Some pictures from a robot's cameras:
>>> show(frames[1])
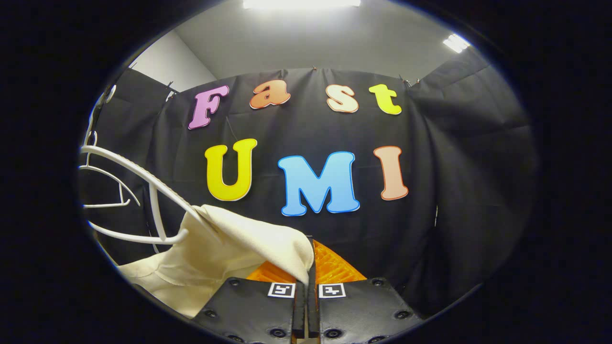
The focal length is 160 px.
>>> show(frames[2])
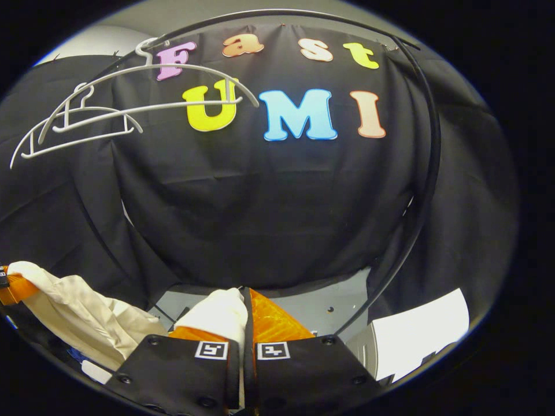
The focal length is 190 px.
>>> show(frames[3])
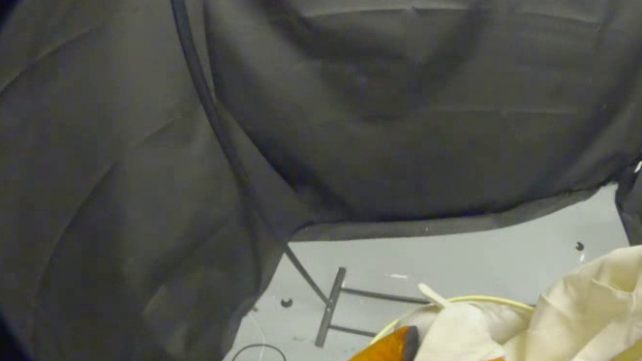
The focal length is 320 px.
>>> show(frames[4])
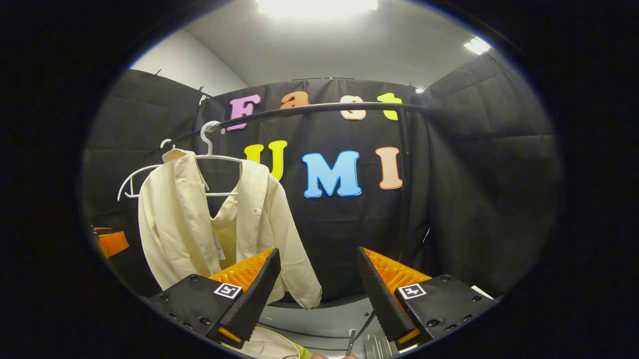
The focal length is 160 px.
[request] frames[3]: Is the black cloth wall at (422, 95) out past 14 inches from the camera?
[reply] yes
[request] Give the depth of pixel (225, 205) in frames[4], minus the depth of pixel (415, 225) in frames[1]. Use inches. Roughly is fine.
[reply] -13 inches
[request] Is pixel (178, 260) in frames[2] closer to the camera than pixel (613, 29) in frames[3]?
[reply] no
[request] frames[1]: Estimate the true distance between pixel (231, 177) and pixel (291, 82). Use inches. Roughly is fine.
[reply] 28 inches
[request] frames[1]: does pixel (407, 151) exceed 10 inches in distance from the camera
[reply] yes
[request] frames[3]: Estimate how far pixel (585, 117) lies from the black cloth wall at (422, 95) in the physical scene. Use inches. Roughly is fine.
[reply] 24 inches
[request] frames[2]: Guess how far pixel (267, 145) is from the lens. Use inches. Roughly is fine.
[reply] 32 inches
